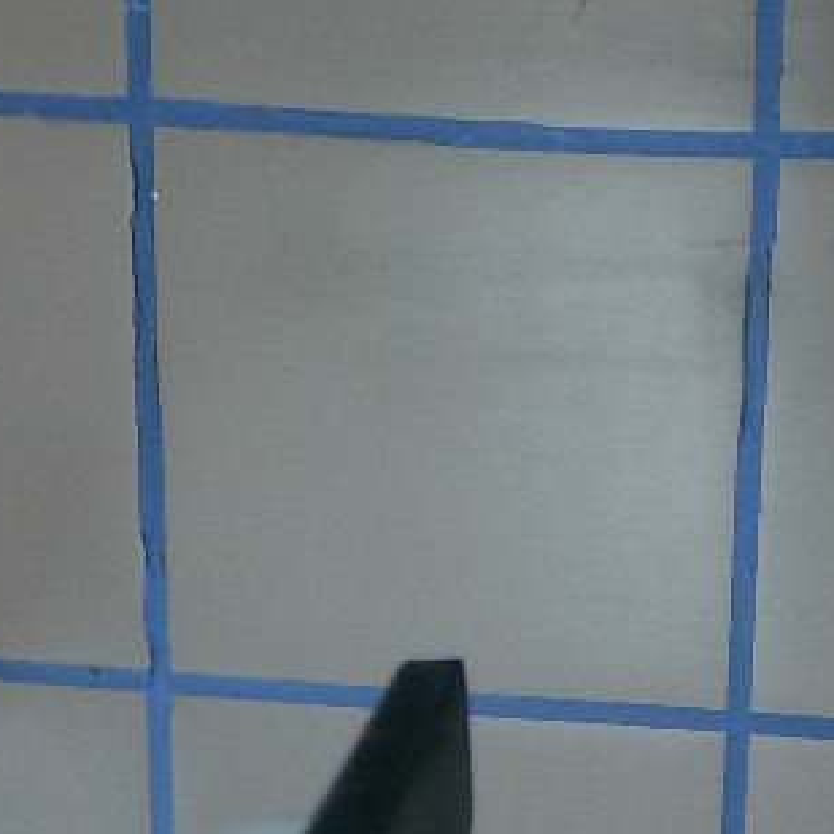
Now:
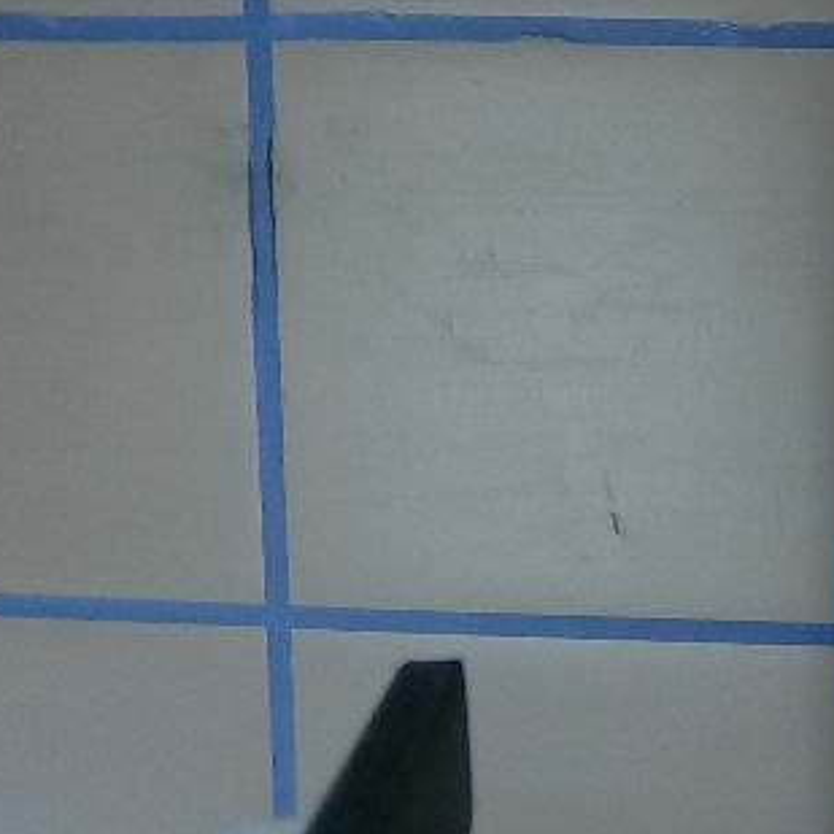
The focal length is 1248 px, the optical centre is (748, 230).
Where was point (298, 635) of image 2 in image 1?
[755, 741]
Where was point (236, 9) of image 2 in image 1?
[746, 126]
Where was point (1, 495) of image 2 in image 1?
[467, 594]
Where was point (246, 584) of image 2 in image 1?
[710, 690]
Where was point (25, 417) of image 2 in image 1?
[498, 519]
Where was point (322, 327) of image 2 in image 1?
[806, 441]
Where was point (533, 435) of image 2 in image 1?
out of view
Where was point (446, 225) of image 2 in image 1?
out of view
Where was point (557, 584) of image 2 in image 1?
out of view
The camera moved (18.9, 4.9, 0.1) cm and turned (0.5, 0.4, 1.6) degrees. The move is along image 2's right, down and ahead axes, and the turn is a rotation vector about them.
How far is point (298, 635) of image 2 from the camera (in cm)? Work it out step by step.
In image 1: (755, 741)
Lens distortion: small
Corrected for the turn = (755, 741) rotated by (-0.5, -0.4, -1.6) degrees = (761, 753)
Parallax in x = 761 - 298 = 463 px
Pixels from centre = 761 - 748 = 13 px
Depth = (focal length * move right - pixels from centre * move ahead) / parallax = (1248 * 18.9 - 13 * 0.1) / 463 = (23587.2 - 1.3) / 463 = 23585.9 / 463 = 50.9 cm
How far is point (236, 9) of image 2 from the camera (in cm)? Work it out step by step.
In image 1: (746, 126)
Lens distortion: small
Corrected for the turn = (746, 126) rotated by (-0.5, -0.4, -1.6) degrees = (735, 137)
Parallax in x = 735 - 236 = 499 px
Pixels from centre = 735 - 748 = -13 px
Depth = (focal length * move right - pixels from centre * move ahead) / parallax = (1248 * 18.9 - (-13) * 0.1) / 499 = (23587.2 - (-1.3)) / 499 = 23588.5 / 499 = 47.3 cm
